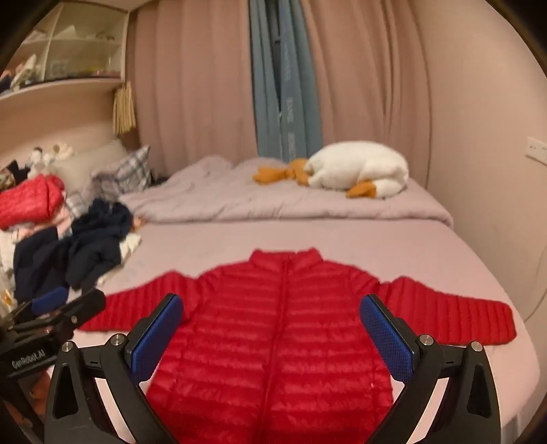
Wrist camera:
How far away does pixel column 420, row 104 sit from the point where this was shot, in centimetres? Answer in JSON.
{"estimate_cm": 106}
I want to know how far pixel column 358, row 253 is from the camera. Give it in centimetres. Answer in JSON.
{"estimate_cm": 71}
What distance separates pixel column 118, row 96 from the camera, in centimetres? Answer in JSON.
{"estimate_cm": 109}
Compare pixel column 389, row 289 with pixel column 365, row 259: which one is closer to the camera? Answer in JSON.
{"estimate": "pixel column 389, row 289"}
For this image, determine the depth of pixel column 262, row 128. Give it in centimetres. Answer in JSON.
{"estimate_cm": 134}
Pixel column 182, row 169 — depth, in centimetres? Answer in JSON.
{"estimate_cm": 153}
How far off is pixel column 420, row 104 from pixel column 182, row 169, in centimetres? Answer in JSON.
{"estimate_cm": 194}
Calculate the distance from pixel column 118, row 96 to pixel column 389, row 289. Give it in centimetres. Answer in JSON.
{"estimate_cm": 211}
